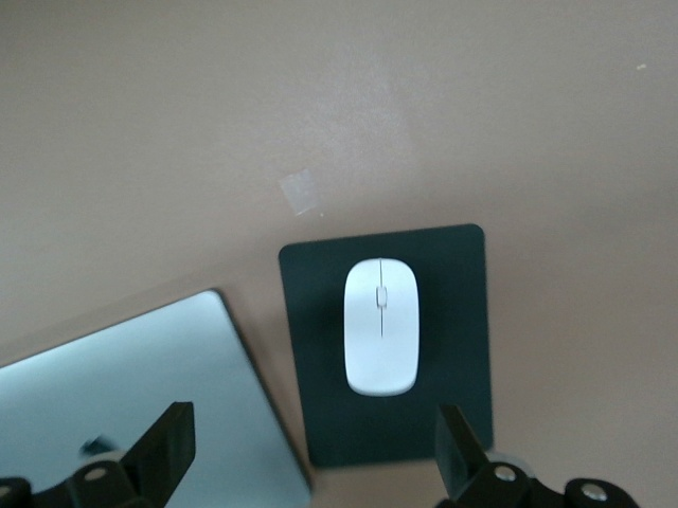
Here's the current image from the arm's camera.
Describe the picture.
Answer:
A white computer mouse sits on a dark mouse pad beside a closed silver laptop on a beige surface, with black gripper fingers at the bottom edge.
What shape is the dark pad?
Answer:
Rectangle with rounded corners
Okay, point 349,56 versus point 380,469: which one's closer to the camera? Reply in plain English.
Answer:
Point 349,56 is nearer.
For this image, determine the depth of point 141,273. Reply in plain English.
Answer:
33.2 cm.
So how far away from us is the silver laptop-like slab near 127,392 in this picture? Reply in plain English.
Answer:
Close to 33.9 cm.
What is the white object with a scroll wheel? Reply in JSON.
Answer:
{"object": "computer mouse"}
